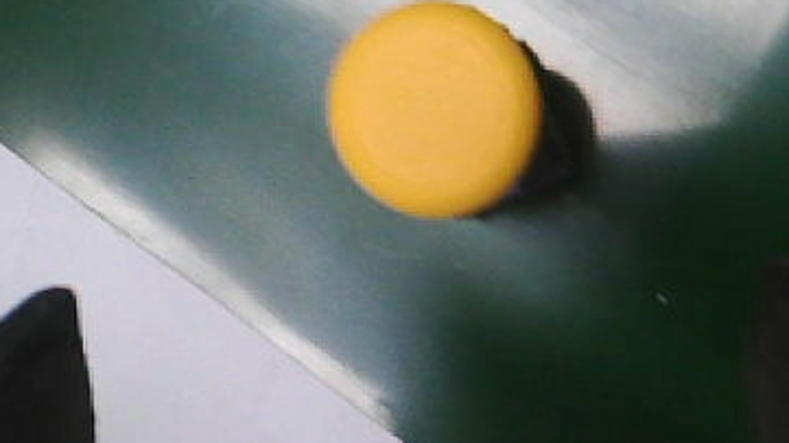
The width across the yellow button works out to 3.4 centimeters.
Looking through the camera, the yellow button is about 16.6 centimeters away.
